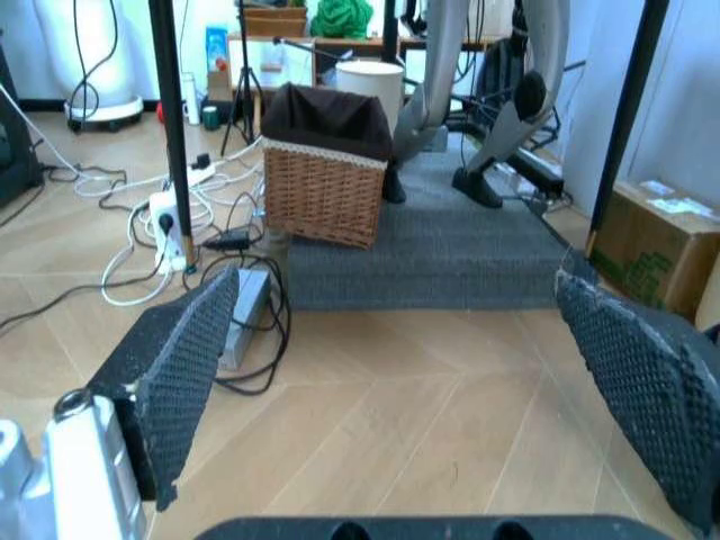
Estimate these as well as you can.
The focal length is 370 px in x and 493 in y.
Relative to the camera, is the spot at 168,176 farther off than the spot at 515,237?
Yes.

Relative to the camera, is the spot at 332,75 farther off than the spot at 651,74?
Yes.

Relative to the camera, is the spot at 196,311 farther off than the spot at 279,64?
No.

In this picture, how far from the camera is the spot at 642,513?
60.7 centimeters.

Distance from the spot at 168,176 to the spot at 642,513?
177.2 centimeters.

